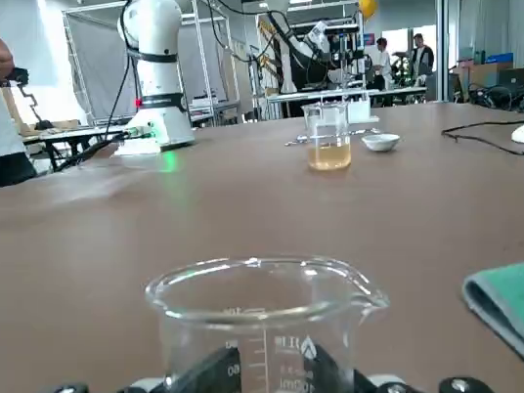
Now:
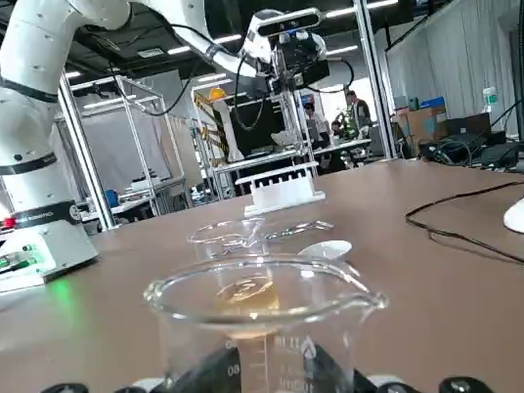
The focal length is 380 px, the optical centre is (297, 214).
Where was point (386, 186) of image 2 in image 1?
[432, 117]
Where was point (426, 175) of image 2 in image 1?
[469, 113]
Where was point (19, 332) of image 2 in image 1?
[168, 167]
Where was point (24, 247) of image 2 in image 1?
[149, 123]
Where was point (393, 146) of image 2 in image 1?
[446, 89]
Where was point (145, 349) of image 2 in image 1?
[264, 173]
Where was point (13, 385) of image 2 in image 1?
[188, 181]
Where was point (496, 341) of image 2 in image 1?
[474, 174]
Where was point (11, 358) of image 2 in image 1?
[175, 174]
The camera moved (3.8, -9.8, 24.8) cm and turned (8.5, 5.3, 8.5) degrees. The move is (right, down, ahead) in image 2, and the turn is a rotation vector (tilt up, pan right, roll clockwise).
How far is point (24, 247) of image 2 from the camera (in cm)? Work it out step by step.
In image 1: (149, 123)
Lens distortion: small
Without the rotation = (149, 123) rotated by (-8.5, -5.3, -8.5) degrees = (102, 204)
Parallax in x = 102 − 24 = 78 px
Pixels from centre = 102 − 297 = -195 px
Depth = (focal length × move right − pixels from centre × move ahead) ÷ parallax = (380 × 3.8 − (-195) × 24.8) ÷ 78 = (1444 − (-4836)) ÷ 78 = 6280 ÷ 78 = 80.5 cm
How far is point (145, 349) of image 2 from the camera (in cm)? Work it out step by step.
In image 1: (264, 173)
Lens distortion: small
Without the rotation = (264, 173) rotated by (-8.5, -5.3, -8.5) degrees = (227, 237)
Parallax in y = 237 − 349 = -112 px
Pixels from centre = 237 − 214 = 23 px
Depth = (focal length × move down − pixels from centre × move ahead) ÷ parallax = (380 × (-9.8) − 23 × 24.8) ÷ (-112) = (-3724 − 570.4) ÷ (-112) = -4294.4 ÷ (-112) = 38.3 cm
